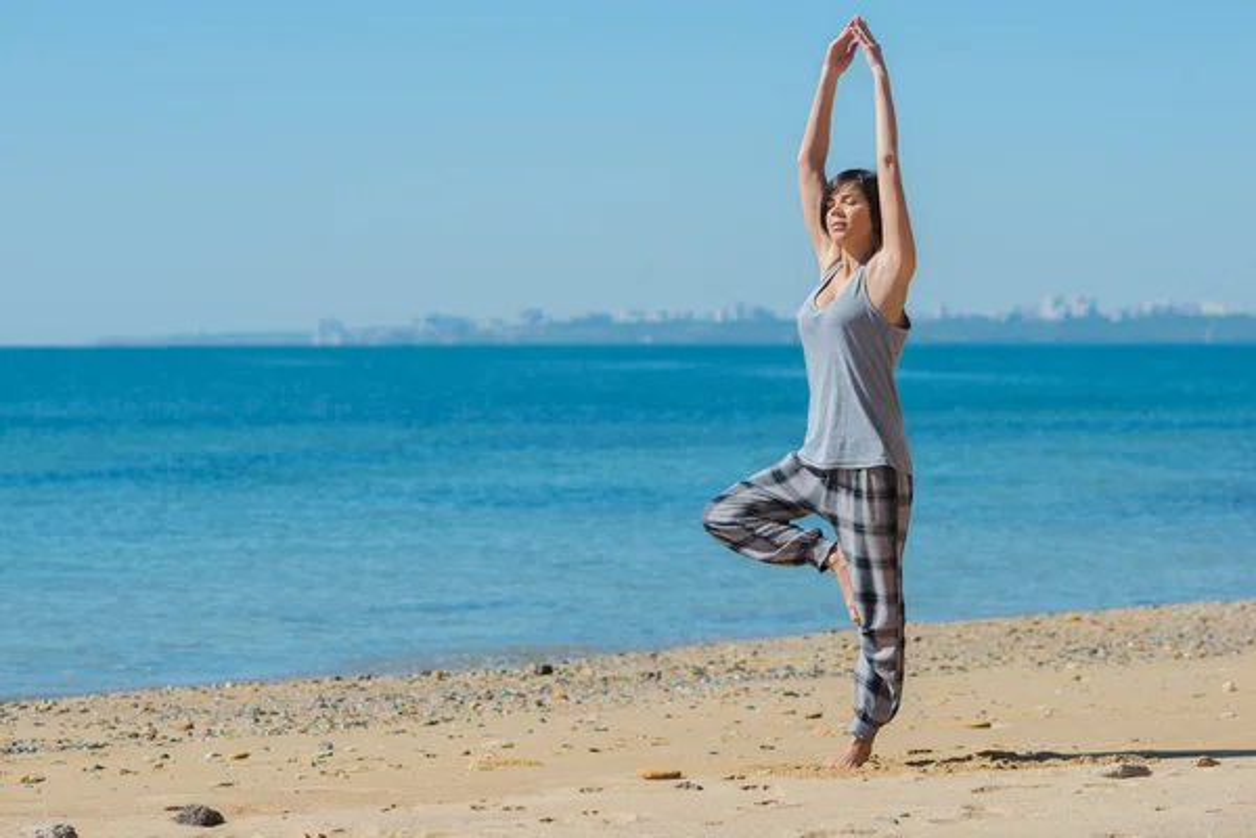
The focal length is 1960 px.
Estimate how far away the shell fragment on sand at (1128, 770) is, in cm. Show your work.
Endpoints: (1099, 771), (1151, 771)
Actual size ≈ 18.4 cm
Apparent size = 1151 - 1099 = 52 px
Distance from the camera = focal length × actual size / apparent size = 1960 × 18.4 / 52 = 693.5 cm
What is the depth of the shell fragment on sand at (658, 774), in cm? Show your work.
Endpoints: (638, 774), (683, 774)
Actual size ≈ 16.9 cm
Apparent size = 683 - 638 = 45 px
Distance from the camera = focal length × actual size / apparent size = 1960 × 16.9 / 45 = 736.1 cm
